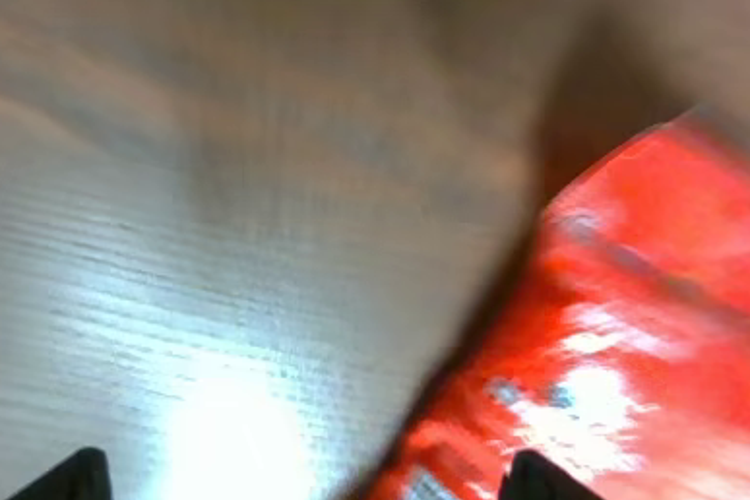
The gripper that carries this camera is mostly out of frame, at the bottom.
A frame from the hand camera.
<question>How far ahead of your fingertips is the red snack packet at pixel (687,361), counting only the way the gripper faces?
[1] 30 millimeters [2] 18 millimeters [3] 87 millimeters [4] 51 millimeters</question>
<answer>4</answer>
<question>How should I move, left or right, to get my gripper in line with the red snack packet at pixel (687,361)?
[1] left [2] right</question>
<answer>2</answer>
